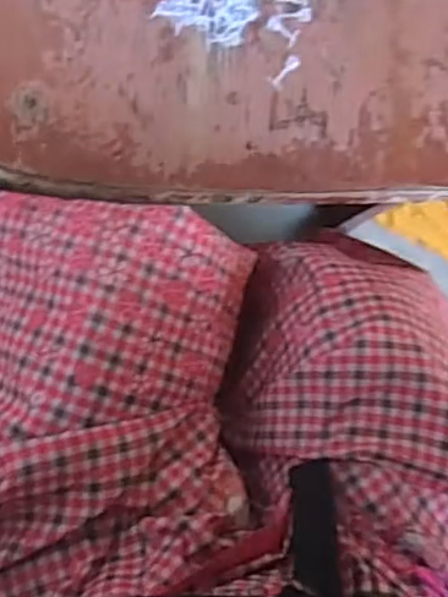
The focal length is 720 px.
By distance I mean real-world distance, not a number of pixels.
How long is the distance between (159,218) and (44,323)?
88 mm

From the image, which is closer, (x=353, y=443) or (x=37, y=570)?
(x=37, y=570)

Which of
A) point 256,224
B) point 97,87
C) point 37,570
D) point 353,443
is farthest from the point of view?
point 256,224

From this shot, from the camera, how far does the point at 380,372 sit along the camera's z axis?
422 mm

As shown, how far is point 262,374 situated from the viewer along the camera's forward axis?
18.88 inches

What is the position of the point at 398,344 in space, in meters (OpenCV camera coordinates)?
(0.100, 0.026, 0.427)

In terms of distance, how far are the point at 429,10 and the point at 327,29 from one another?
0.077 m

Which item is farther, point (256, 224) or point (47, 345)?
point (256, 224)

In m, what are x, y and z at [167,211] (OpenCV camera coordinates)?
(-0.033, -0.049, 0.402)

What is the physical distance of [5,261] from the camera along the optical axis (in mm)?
429

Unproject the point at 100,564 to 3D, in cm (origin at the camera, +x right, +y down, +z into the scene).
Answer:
(-6.6, 14.1, 37.9)

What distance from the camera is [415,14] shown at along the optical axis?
51.8 centimetres

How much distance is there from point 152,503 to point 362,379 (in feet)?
0.456

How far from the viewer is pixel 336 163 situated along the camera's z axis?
1.632ft

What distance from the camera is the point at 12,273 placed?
42.9 cm

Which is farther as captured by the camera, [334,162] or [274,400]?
[334,162]

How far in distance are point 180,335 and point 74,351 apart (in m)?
0.062

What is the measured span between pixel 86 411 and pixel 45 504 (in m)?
0.054

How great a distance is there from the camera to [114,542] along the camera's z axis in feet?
1.282

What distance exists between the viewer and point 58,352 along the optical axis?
0.391m

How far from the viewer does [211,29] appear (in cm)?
48.3

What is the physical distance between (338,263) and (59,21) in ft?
0.804

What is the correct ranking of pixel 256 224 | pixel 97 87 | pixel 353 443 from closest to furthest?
pixel 353 443, pixel 97 87, pixel 256 224
